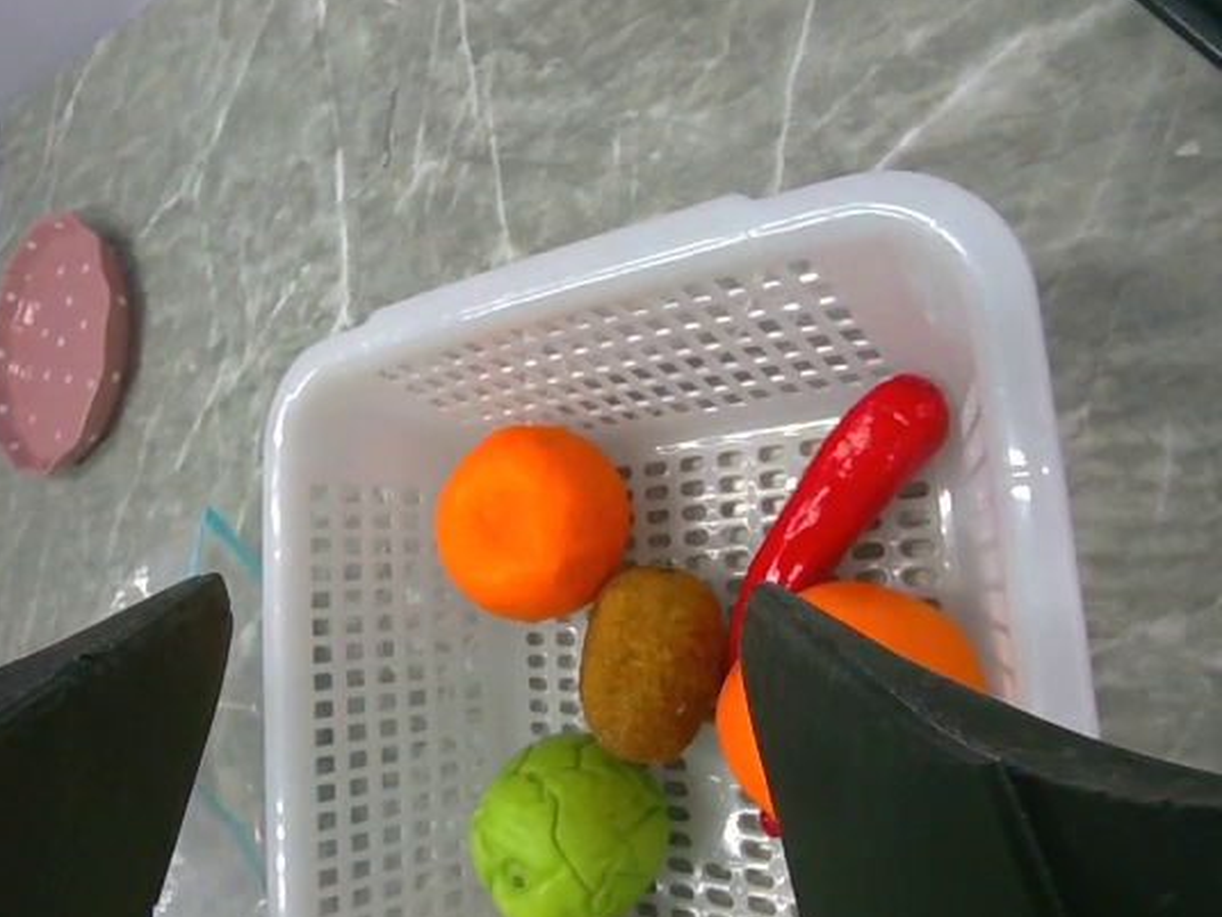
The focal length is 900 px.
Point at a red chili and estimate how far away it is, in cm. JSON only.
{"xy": [890, 434], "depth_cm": 26.9}
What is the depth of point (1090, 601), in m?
0.265
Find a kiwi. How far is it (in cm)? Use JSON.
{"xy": [653, 676], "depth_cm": 29.5}
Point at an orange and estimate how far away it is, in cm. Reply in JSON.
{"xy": [534, 505], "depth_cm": 31.9}
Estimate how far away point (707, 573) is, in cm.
33.8
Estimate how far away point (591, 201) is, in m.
0.389
